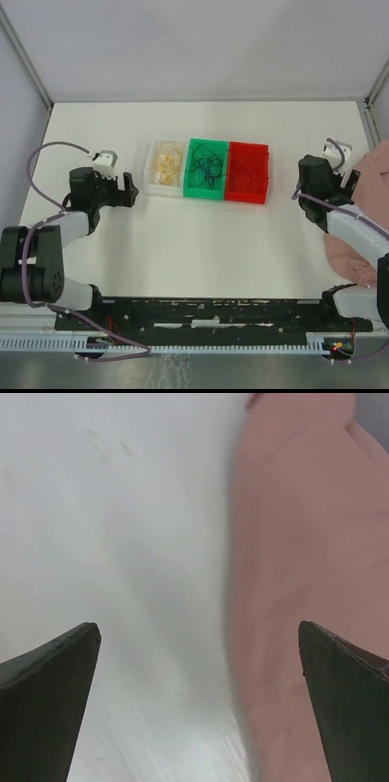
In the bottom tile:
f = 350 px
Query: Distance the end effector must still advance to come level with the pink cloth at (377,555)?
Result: 0.084 meters
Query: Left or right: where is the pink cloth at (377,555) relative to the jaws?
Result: right
